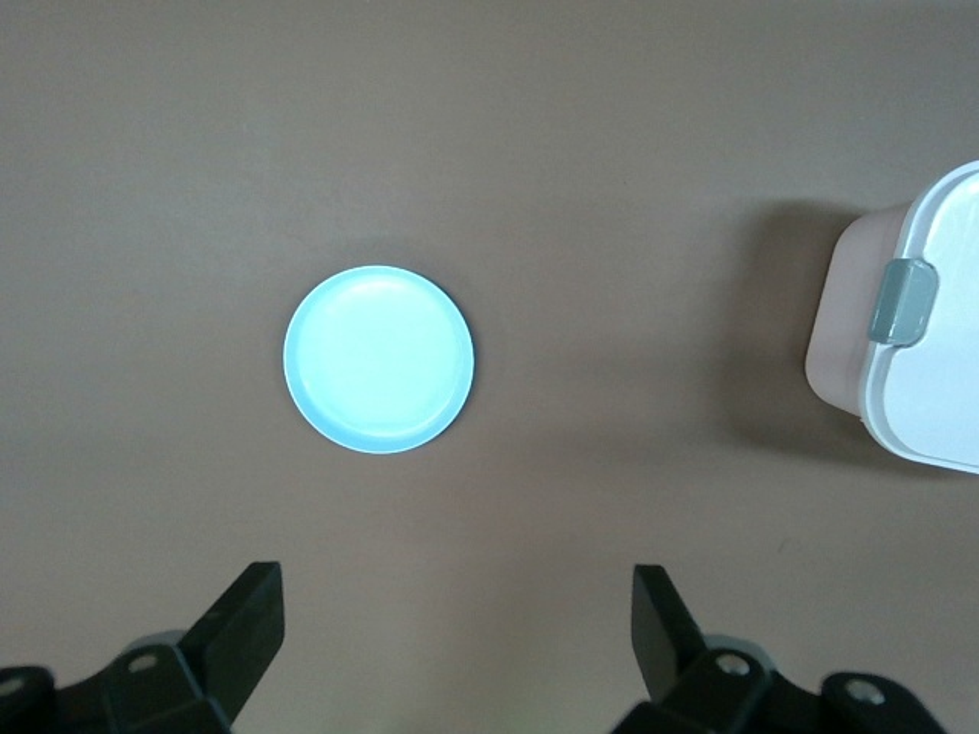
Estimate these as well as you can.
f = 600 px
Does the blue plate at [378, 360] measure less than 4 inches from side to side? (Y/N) N
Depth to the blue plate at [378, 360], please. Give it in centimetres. 59.5 centimetres from the camera.
